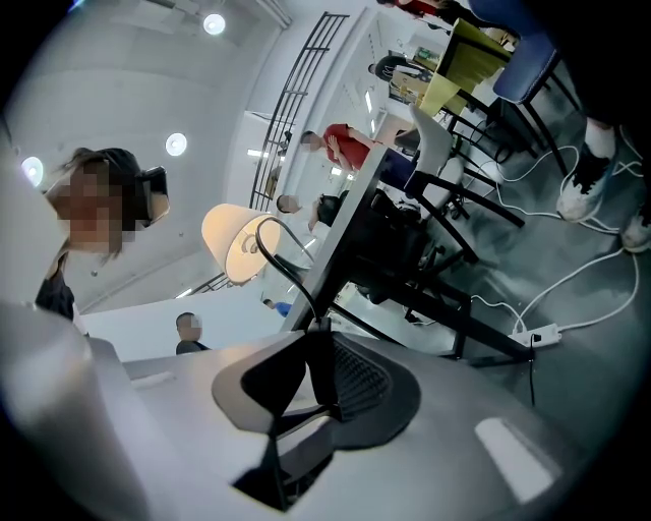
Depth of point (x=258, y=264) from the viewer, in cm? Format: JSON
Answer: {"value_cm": 48}
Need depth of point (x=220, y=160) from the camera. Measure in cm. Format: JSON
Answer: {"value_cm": 356}
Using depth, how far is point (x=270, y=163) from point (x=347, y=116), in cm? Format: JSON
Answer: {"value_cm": 230}
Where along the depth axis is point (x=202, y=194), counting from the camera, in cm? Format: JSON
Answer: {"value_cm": 386}
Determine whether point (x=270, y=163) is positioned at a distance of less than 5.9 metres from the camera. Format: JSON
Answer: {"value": true}
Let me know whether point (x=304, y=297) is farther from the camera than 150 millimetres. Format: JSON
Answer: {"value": true}
